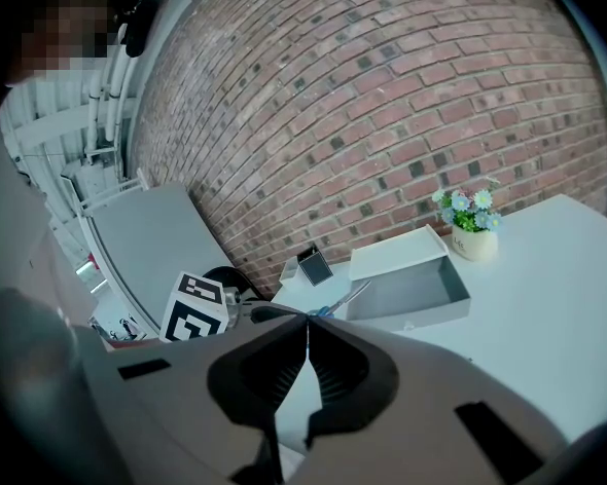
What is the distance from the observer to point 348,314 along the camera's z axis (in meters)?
0.304

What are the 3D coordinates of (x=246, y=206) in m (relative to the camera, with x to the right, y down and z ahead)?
(-0.269, -0.171, 0.697)

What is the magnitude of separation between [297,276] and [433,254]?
1.530 ft

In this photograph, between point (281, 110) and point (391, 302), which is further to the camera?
point (281, 110)

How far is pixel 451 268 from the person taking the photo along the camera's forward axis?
0.242 m

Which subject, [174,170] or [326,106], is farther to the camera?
[174,170]

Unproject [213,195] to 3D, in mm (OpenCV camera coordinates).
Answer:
(-489, -251, 760)

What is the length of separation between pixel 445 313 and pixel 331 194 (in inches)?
18.07

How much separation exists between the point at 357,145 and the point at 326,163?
0.375 feet

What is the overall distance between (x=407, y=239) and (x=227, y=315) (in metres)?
0.442

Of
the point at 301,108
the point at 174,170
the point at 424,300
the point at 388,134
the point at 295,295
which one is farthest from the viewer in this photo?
the point at 174,170

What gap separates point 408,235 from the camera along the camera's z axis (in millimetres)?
388

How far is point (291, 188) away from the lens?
1.854 ft

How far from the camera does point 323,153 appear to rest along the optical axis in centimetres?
45.8

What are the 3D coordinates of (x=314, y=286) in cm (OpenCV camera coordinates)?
(4.1, 16.8, 58.0)

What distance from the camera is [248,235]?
793mm

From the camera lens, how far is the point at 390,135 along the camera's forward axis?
13.86 inches

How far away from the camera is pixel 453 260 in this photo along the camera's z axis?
0.303 metres

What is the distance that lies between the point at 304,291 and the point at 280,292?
146 mm

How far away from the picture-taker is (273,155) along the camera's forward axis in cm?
52.6

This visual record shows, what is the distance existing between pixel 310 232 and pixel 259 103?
1.761 feet

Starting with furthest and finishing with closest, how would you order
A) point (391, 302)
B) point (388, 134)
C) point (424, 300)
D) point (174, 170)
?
point (174, 170) → point (388, 134) → point (391, 302) → point (424, 300)

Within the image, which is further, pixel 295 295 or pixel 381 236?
pixel 295 295
